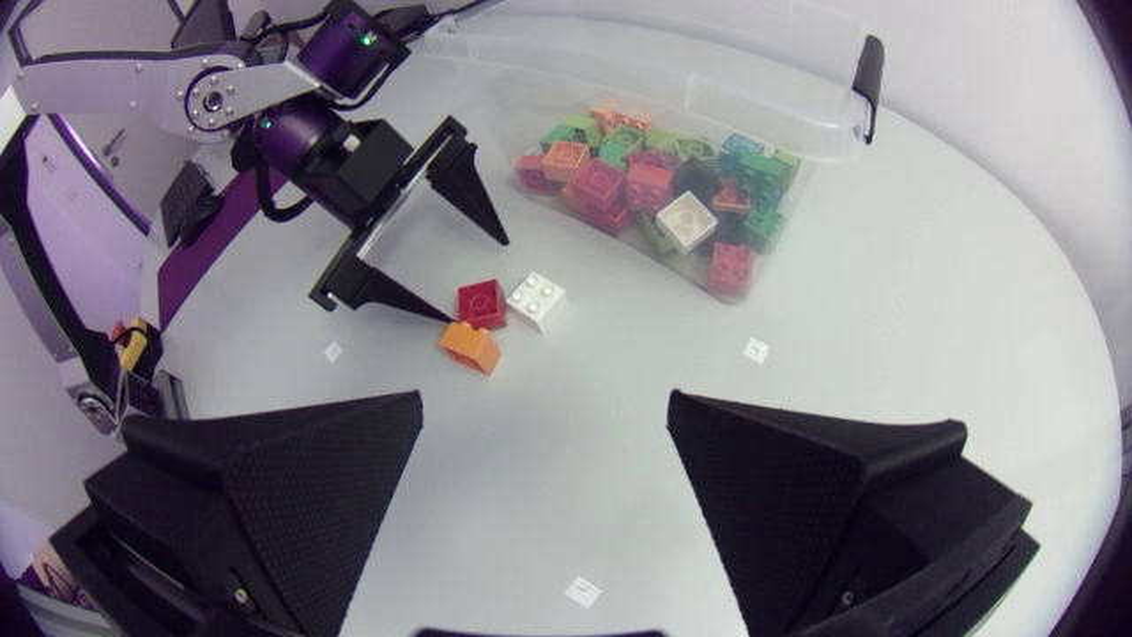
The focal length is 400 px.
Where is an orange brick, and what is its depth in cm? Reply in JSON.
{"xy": [469, 345], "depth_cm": 26.5}
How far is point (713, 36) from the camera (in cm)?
25.5
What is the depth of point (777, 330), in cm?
25.7
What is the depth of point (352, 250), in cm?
23.3
